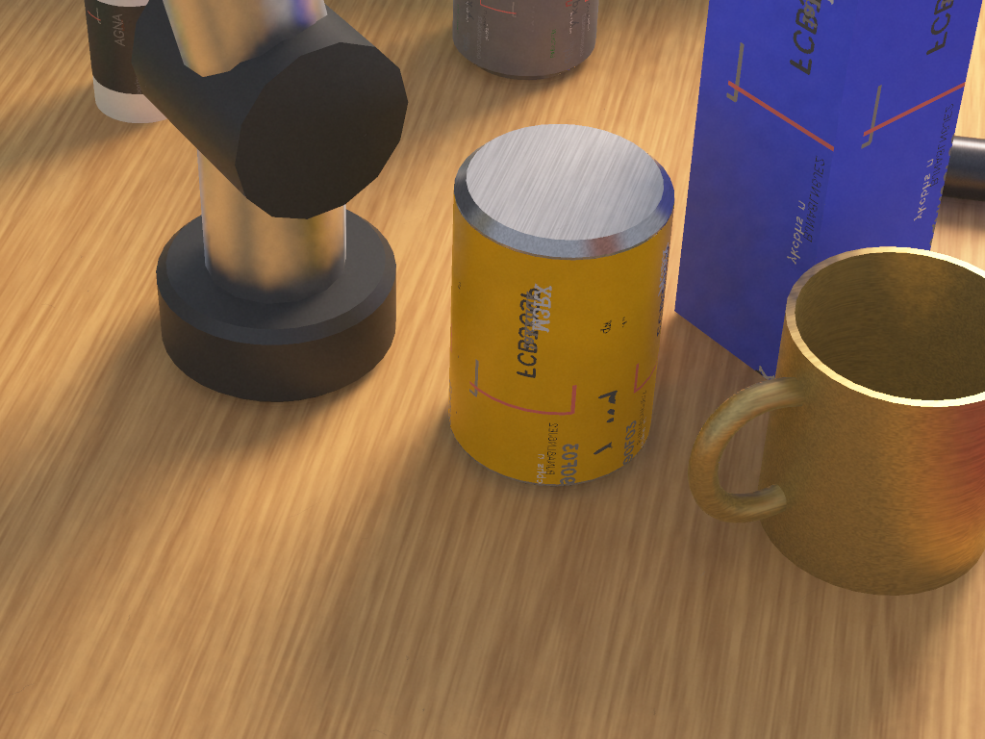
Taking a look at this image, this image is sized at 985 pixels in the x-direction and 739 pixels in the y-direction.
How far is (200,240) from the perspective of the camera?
80.1 cm

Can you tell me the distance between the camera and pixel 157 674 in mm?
685

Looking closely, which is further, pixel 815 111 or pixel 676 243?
pixel 676 243

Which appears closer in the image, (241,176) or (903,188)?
(241,176)

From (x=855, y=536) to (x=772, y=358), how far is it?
4.23 inches

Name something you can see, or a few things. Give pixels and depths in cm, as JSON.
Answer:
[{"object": "mug", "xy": [858, 447], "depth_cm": 68.2}]

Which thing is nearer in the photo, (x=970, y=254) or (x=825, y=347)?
(x=825, y=347)

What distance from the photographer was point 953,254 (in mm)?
866

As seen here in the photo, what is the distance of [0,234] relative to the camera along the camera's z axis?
2.811ft

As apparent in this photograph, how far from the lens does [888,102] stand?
72.8cm

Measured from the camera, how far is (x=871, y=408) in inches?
26.40

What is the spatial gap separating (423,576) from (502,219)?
0.411 ft

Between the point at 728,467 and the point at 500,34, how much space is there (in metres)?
0.26

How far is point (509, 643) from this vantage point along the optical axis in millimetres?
699

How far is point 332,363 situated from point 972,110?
1.118ft

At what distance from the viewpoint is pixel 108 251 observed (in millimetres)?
850

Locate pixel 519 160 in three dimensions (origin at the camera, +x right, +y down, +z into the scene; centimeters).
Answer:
(0.9, -7.1, 71.7)

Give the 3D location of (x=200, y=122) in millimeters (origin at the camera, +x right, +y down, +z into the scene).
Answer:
(-99, -83, 718)
